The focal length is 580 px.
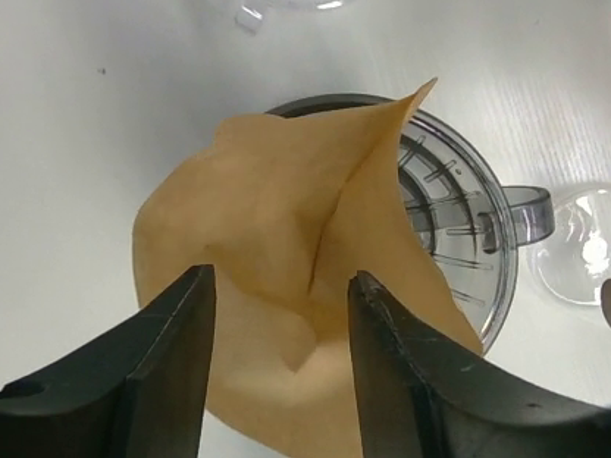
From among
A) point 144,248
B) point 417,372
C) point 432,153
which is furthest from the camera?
point 432,153

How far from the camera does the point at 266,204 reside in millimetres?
182

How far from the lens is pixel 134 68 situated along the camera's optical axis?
1.180 ft

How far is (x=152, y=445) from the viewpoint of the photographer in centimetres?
8.6

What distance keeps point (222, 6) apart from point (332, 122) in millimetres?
249

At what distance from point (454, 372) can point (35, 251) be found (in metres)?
0.367

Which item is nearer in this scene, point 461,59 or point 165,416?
point 165,416

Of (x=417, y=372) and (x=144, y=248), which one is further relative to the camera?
(x=144, y=248)

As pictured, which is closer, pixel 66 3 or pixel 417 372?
pixel 417 372

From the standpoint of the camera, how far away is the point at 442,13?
1.168 ft

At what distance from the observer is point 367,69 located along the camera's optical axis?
363mm

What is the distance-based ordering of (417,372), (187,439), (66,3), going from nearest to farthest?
(417,372) → (187,439) → (66,3)

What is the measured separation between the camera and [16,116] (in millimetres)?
365

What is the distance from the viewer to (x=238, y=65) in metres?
0.361

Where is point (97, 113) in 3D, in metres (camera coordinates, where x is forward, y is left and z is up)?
(0.366, 0.136, 0.075)

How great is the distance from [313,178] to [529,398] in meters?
0.114

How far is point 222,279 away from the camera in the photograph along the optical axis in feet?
0.581

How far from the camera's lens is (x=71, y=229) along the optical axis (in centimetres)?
38.3

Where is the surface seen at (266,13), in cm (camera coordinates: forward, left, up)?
(35.4, 2.4, 13.4)

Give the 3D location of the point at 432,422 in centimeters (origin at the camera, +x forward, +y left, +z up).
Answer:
(7.0, -1.5, -2.3)

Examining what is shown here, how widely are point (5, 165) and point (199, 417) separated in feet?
1.024

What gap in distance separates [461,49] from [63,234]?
28.9 centimetres

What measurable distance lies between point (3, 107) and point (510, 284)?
33.4 cm
